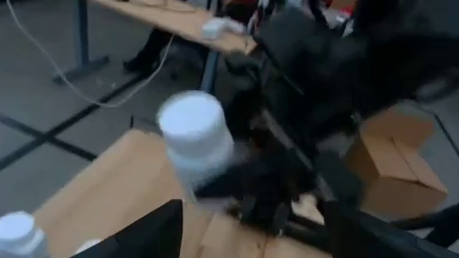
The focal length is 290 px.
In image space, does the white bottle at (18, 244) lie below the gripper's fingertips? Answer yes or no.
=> Yes.
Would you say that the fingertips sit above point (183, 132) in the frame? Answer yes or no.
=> No.
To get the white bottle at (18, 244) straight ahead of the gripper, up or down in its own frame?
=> Move the gripper down.
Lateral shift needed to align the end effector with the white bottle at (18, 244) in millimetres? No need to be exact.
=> Something like 255 mm to the left.
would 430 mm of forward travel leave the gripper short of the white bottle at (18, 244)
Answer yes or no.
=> no
